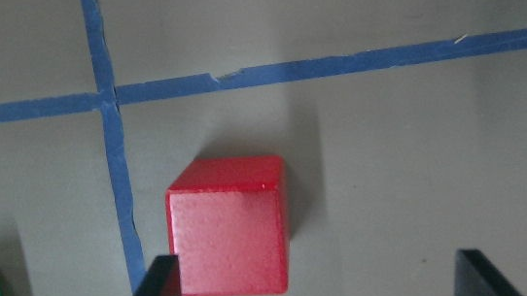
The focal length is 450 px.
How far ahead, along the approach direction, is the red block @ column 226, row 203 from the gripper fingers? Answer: Around 3.1 centimeters.
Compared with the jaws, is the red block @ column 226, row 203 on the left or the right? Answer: Left.
